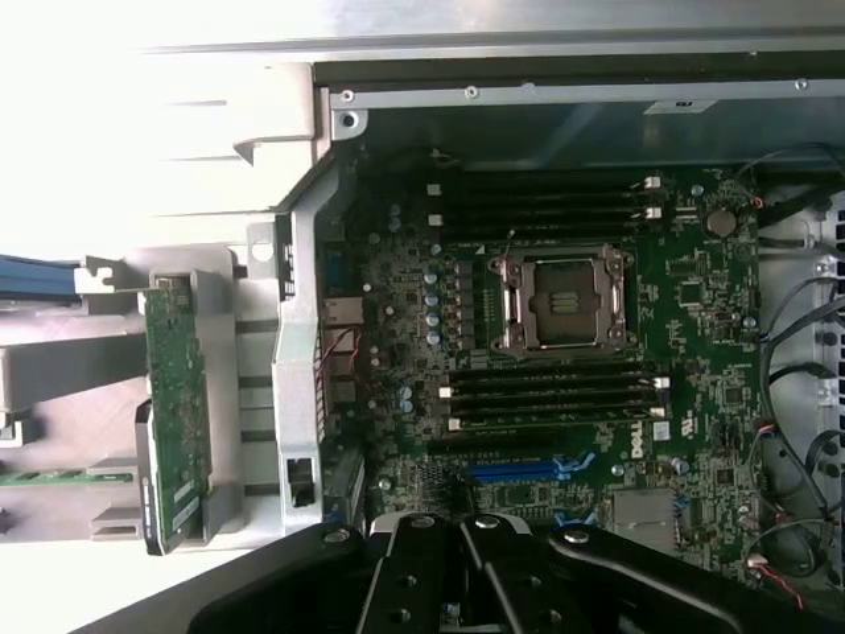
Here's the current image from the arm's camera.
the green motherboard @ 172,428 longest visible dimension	16.5 cm
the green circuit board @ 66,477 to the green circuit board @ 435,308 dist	27.5 cm
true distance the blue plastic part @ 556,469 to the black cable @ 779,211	25.0 cm
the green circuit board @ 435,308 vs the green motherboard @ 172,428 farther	The green circuit board
